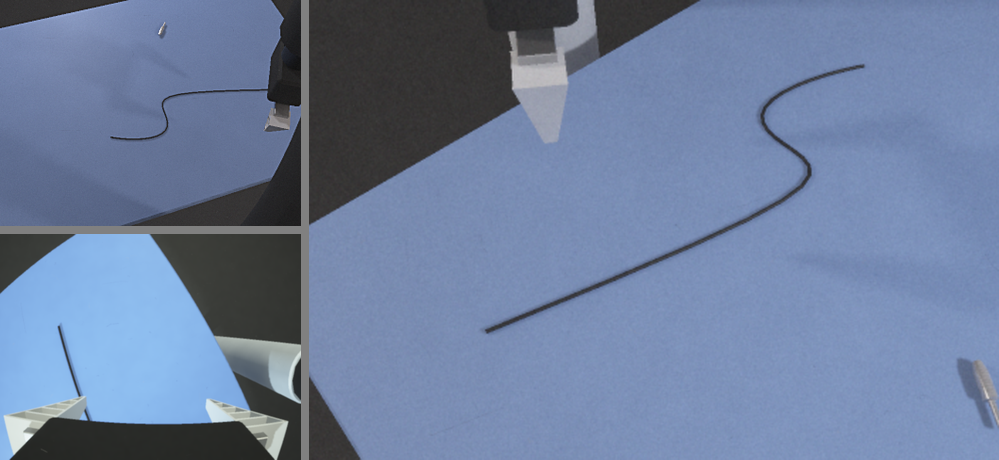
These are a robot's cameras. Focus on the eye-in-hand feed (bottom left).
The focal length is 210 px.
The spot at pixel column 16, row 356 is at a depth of 25 cm.
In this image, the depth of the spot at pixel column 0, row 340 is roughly 25 cm.
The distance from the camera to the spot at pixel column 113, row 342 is 25 cm.
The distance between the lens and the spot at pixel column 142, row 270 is 25 cm.
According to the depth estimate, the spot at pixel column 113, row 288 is 25 cm from the camera.
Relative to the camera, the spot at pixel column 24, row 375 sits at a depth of 25 cm.
